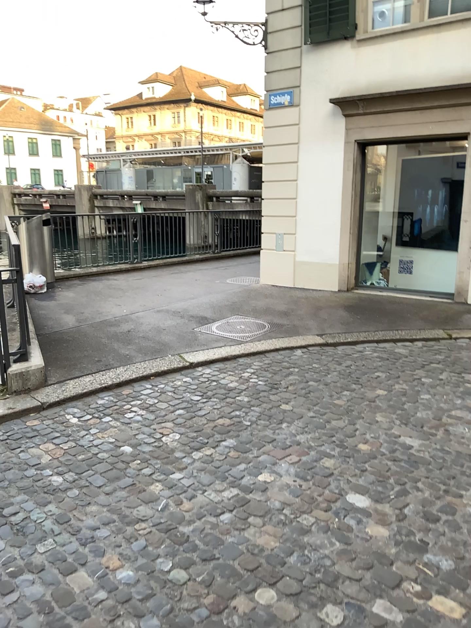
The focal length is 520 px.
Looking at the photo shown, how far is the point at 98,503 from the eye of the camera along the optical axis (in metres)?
2.77

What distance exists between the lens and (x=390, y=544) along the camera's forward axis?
232 centimetres

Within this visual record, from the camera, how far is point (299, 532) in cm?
244

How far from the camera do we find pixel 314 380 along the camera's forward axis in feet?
14.6

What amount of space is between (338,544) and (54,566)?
49.4 inches

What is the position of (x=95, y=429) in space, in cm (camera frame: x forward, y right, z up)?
(369, -99, -83)

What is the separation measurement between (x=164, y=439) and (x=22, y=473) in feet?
2.92

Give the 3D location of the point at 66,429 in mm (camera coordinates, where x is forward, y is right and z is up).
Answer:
(3713, -1208, -831)

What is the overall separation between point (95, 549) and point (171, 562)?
14.8 inches

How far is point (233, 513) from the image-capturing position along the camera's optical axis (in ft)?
8.60

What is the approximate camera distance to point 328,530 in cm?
244

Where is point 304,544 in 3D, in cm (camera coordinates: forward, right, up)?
(235, 30, -104)

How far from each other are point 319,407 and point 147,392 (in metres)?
1.44

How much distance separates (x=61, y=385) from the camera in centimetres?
451

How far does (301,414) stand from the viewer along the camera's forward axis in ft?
12.4

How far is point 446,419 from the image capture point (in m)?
3.56
